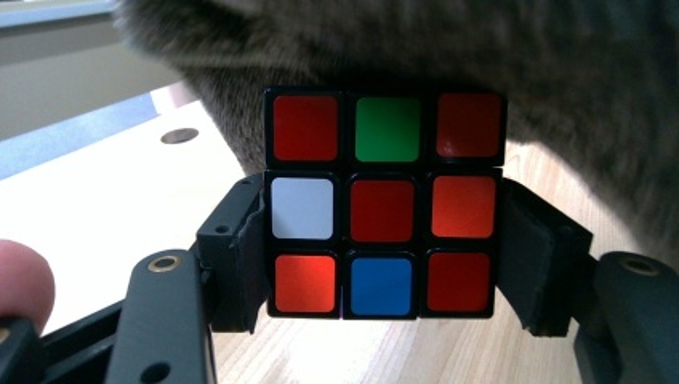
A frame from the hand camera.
Prompt: Judging by the image, how wide do you think the colour-tiled puzzle cube is? (Unit: cm)
Response: 6.0

